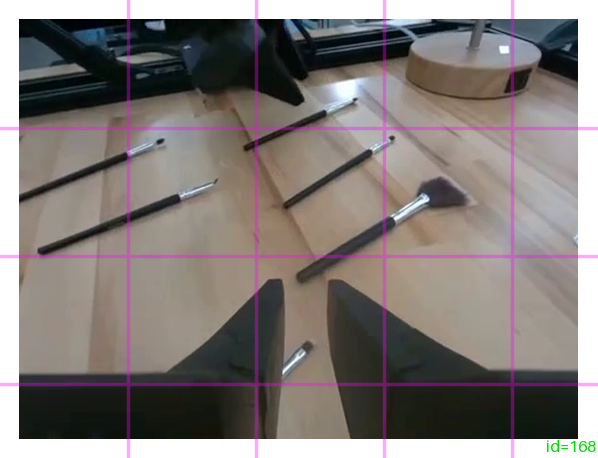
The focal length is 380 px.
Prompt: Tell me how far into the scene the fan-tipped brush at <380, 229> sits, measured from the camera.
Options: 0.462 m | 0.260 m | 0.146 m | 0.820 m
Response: 0.260 m

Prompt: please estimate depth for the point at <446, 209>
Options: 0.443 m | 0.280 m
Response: 0.280 m

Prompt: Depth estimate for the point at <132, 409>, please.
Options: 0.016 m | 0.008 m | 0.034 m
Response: 0.034 m

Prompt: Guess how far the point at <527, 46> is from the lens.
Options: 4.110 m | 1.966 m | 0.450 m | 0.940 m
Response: 0.450 m

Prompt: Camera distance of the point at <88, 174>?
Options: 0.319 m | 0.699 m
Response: 0.319 m

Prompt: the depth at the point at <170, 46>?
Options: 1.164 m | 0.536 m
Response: 0.536 m

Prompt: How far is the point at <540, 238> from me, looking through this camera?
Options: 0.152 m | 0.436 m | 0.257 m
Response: 0.257 m

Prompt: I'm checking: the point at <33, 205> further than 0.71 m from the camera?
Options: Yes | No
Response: No

